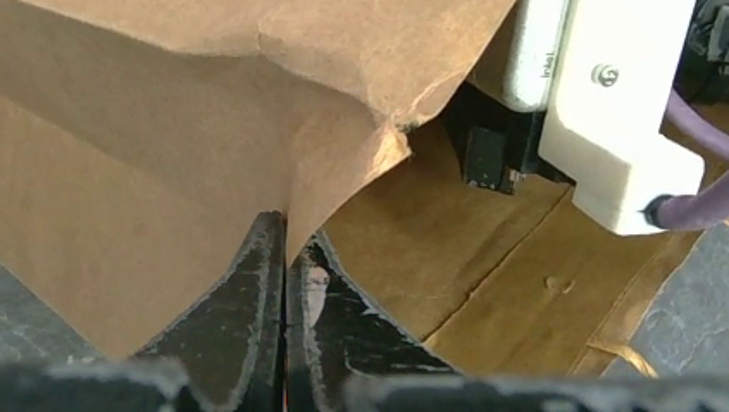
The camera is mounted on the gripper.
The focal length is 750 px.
Looking at this photo, what's the depth of the point at (209, 347) in m?
0.084

Checking: how far is the point at (69, 7) from my camera right now in m?
0.141

Ranking the point at (672, 45) and the point at (352, 292) by distance from the camera, which comes out farther?
point at (672, 45)

Is the point at (707, 240) less than 0.27 meters from the camera?
No.

What distance is the point at (168, 378) from the camera at in m?
0.035

Please report the distance between the lens and the point at (74, 43). Use m.
0.144

Distance of the point at (74, 43) relative to the point at (209, 347) in m?
0.087

